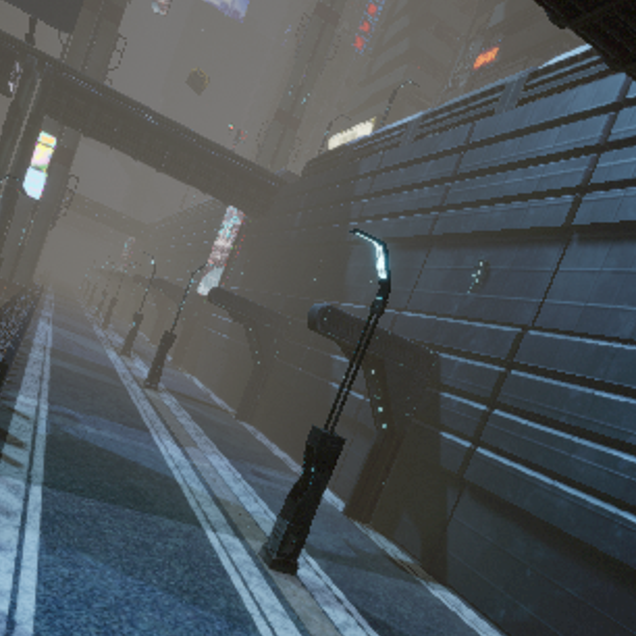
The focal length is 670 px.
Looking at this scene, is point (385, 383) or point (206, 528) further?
point (385, 383)

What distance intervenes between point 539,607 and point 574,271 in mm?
7153

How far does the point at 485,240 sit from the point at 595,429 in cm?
753

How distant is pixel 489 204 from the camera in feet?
61.6

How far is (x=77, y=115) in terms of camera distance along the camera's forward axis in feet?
115

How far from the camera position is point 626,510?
10.9 meters

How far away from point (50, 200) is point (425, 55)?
1427 inches

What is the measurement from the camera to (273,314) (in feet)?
93.8

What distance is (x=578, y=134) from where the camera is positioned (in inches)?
641

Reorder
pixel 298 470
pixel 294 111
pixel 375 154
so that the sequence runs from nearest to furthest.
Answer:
1. pixel 298 470
2. pixel 375 154
3. pixel 294 111

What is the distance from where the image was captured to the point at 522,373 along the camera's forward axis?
14.5m

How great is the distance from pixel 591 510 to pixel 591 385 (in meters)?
2.62

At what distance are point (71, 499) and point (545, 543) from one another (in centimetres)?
860

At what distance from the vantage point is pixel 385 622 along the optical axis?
33.2 feet

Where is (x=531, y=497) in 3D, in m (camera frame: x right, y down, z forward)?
(4.20, 3.58, 12.64)

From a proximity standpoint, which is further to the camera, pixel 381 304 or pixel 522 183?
pixel 522 183

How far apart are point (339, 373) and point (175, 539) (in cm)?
1276

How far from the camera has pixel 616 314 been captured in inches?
516

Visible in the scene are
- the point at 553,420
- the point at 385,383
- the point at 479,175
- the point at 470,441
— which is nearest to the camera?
the point at 553,420

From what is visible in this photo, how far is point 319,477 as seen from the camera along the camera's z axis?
10698mm

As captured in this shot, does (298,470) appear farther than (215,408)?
No

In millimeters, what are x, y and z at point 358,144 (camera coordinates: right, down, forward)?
(1831, -7357, 31491)

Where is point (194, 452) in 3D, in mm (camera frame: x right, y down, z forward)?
(-3382, 3761, 17897)
